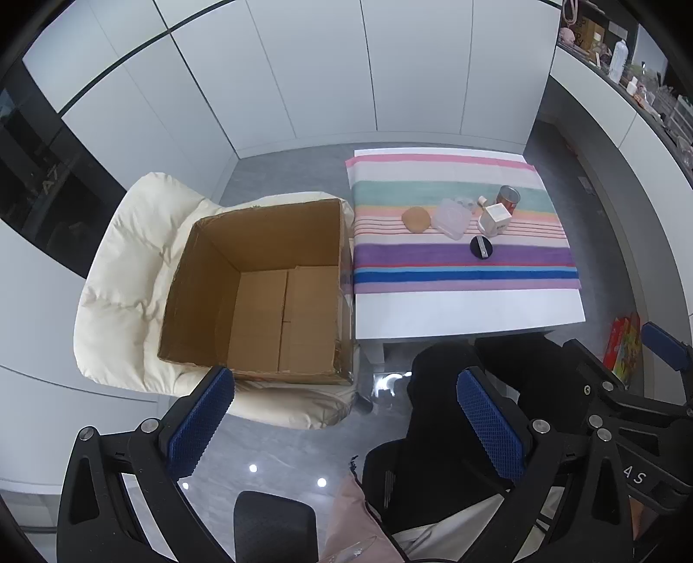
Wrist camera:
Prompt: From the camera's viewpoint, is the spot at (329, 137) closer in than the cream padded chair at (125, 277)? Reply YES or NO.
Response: NO

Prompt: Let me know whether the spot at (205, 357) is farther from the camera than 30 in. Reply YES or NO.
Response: NO

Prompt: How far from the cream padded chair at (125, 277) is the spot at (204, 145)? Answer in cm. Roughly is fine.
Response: 107 cm

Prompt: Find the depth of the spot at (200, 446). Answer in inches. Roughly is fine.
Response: 3 in

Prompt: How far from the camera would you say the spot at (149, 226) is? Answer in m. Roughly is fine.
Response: 0.49 m

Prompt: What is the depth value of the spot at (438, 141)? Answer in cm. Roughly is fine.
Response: 128 cm

